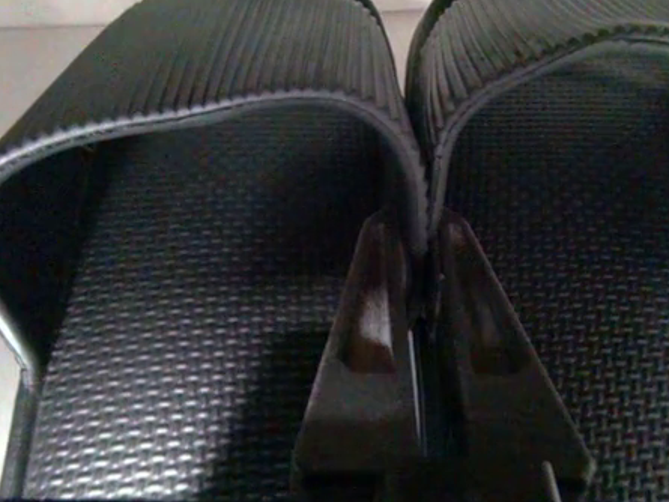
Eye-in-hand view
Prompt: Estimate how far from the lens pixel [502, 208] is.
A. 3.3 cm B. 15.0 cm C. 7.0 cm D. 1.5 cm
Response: B.

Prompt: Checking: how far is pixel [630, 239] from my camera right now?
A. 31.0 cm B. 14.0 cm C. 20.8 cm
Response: B.

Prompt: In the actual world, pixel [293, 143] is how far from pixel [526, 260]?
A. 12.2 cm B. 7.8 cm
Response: B.

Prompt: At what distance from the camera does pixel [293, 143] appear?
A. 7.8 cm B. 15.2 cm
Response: B.

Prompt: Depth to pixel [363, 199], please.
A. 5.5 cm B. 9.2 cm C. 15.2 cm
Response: C.

